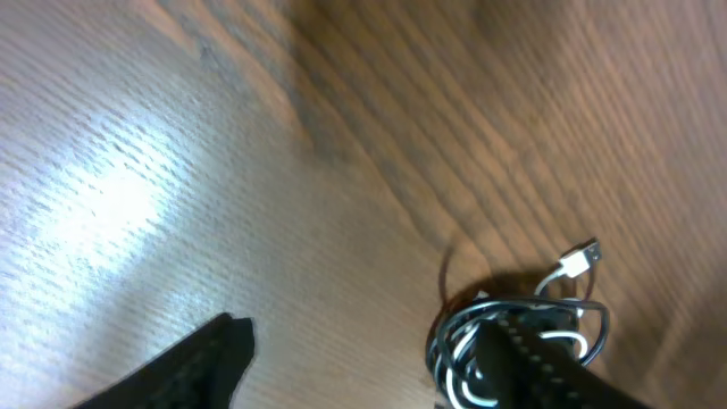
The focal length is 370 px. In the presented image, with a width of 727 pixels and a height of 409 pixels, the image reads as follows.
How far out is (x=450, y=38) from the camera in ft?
0.558

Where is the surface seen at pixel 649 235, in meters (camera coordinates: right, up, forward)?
(0.200, -0.022, 0.258)

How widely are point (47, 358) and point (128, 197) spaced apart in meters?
0.098

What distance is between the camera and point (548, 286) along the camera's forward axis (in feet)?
0.823

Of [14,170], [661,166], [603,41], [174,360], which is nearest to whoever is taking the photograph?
[174,360]

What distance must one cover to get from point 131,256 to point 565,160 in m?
0.236

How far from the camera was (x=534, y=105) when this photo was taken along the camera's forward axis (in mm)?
195

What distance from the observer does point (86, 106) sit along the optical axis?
0.144m

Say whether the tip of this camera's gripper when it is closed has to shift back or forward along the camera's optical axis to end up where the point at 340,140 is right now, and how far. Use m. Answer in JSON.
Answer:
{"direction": "forward", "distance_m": 0.080}

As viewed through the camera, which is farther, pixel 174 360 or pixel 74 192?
pixel 74 192

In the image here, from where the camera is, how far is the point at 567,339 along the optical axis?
0.247 meters

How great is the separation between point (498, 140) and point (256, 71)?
126 mm

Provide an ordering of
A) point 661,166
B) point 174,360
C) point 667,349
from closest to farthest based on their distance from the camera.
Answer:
point 174,360 → point 661,166 → point 667,349

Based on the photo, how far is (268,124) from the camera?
0.540 ft

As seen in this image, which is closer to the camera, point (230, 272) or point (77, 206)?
point (77, 206)

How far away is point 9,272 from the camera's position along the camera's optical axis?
16.1cm

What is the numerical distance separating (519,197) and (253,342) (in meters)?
0.173

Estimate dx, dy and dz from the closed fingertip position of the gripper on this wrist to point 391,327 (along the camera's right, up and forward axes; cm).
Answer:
(1.7, -4.3, 13.5)

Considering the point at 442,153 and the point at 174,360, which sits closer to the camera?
the point at 174,360

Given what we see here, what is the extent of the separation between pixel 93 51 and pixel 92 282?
4.07 inches

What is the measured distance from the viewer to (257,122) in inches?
6.42

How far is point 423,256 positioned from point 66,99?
0.181 m

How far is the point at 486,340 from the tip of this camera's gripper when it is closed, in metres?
0.033

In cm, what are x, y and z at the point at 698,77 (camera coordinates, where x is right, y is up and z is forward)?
(19.5, 7.5, 21.5)

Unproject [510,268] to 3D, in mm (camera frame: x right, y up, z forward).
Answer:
(93, -41, 236)

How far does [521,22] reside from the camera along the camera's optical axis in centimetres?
17.6

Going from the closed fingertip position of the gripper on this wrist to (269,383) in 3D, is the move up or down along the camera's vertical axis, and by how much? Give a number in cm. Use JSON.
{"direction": "down", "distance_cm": 7.4}
